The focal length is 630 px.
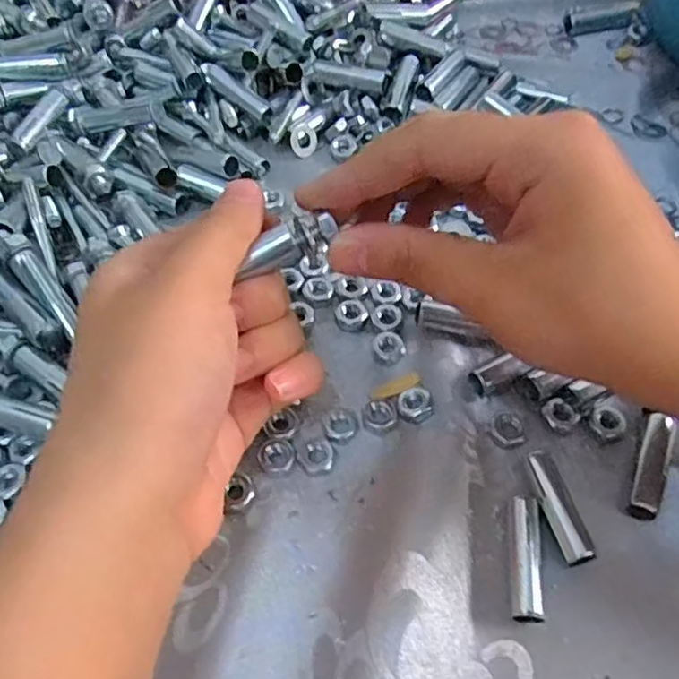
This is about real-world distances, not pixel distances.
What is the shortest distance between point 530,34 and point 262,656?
15.09 inches

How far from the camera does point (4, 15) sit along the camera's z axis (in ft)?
1.16

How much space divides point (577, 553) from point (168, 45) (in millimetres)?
318

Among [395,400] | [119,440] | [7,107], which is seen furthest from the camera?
[7,107]

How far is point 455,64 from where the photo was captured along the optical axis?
13.53 inches

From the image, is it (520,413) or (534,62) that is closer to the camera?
(520,413)

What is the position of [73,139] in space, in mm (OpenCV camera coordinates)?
(-136, -102, 321)

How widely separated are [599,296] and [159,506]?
0.13m

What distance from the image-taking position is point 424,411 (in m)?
0.24

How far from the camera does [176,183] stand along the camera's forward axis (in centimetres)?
30.6

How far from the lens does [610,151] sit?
167mm

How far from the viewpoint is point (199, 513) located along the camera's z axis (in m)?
0.17

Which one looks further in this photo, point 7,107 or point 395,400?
point 7,107

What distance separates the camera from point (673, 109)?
0.35 meters

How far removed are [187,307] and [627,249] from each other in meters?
0.12

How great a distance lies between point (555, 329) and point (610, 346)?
0.01 meters

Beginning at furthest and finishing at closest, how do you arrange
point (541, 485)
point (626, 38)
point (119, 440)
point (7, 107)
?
point (626, 38) → point (7, 107) → point (541, 485) → point (119, 440)

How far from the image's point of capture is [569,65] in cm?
37.4

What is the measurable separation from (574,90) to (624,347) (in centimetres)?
24.5

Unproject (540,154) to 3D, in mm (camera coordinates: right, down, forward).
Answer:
(53, -49, 166)

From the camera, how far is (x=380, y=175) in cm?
18.7

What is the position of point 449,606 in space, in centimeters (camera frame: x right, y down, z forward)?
(3.5, 8.6, 20.3)

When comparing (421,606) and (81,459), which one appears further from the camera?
(421,606)
